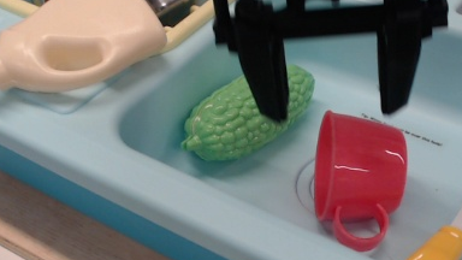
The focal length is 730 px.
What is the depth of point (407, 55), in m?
0.31
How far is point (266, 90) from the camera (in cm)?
32.6
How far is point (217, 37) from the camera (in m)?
0.32
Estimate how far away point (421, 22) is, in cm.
30.2
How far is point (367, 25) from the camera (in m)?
0.31
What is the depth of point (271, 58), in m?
0.32
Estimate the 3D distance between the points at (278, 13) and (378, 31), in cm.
4.4
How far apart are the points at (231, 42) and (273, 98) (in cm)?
3.1
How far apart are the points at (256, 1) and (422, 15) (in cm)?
7.0
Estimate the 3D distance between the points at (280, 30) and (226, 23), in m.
0.02
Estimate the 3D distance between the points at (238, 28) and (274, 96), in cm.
3.7
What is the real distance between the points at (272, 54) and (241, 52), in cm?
1.7
